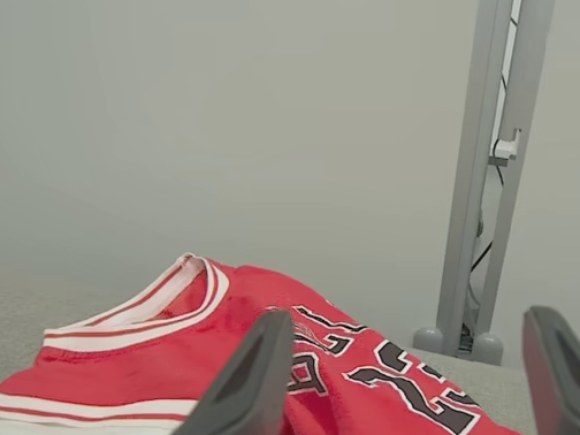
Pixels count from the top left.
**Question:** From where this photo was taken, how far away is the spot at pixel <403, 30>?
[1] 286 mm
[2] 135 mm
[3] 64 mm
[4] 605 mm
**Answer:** [4]

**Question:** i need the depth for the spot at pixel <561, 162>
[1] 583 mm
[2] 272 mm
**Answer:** [1]

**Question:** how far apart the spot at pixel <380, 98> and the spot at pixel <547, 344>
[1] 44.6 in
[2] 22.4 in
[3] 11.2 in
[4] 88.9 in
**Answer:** [2]

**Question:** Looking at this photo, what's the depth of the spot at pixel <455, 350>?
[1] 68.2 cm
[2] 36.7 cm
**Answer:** [1]

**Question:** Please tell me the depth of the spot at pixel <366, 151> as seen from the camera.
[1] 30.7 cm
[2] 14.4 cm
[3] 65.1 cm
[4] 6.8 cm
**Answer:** [3]

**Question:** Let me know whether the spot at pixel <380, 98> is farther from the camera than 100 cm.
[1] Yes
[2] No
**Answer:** [2]

